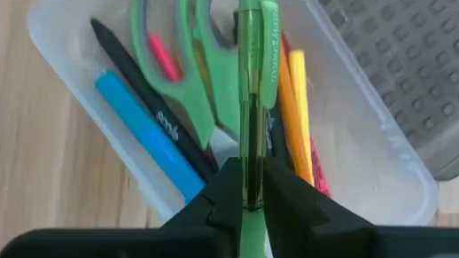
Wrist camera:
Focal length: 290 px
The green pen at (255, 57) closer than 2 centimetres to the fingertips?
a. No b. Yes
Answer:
a. No
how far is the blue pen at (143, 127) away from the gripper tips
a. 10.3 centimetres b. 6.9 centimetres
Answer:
b. 6.9 centimetres
